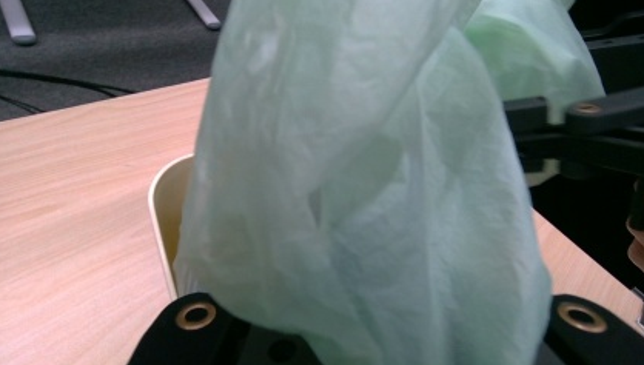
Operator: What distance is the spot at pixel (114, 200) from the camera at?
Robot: 289 millimetres
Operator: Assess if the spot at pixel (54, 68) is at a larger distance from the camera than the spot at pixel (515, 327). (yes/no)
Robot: Yes
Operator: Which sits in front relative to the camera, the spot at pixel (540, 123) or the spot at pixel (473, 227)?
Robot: The spot at pixel (473, 227)
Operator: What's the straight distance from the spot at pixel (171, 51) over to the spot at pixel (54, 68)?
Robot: 430 millimetres
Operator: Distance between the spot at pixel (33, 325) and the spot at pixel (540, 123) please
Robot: 303 millimetres
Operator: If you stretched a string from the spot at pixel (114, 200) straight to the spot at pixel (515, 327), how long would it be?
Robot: 316 millimetres
